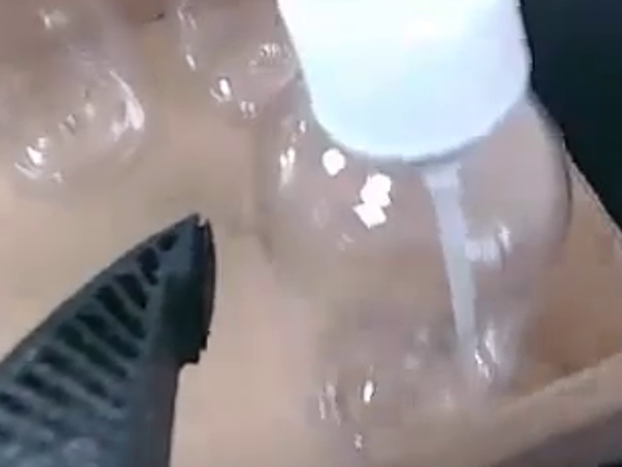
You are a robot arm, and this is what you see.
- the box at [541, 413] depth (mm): 147
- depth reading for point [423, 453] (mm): 148
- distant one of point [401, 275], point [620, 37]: point [620, 37]
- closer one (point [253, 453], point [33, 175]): point [253, 453]
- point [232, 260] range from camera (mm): 210
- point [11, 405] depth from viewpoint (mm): 98
